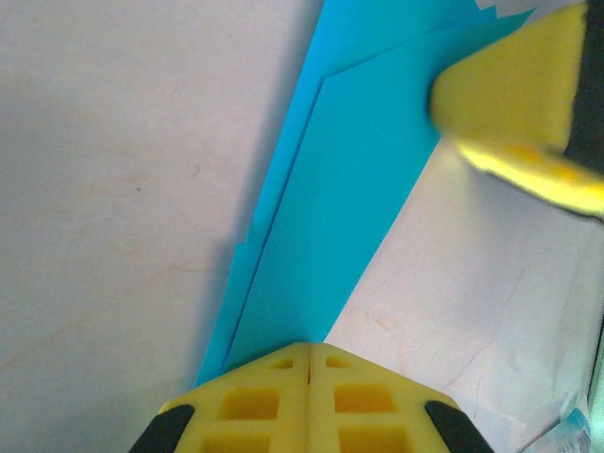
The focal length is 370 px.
Pixel (163, 172) to pixel (543, 316), how far?
1) 14.7 in
2) 21.7 in
3) 9.9 in
3

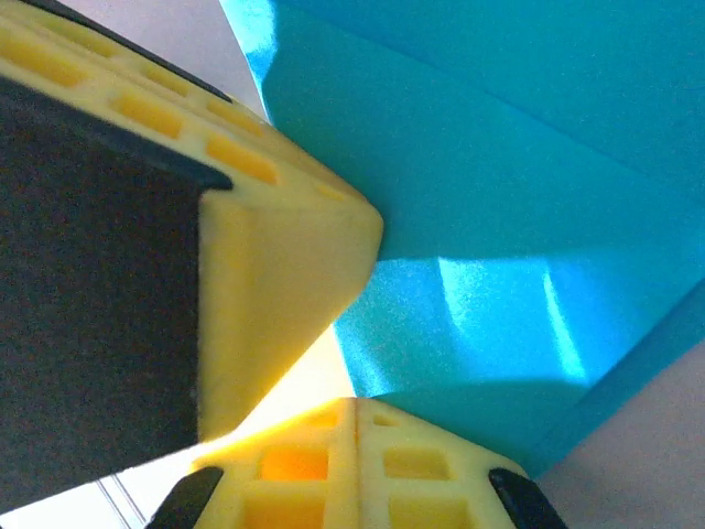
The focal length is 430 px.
Pixel (234, 117) to pixel (185, 240), how far?
1) 1.5 in
2) 0.4 in
3) 0.8 in
1

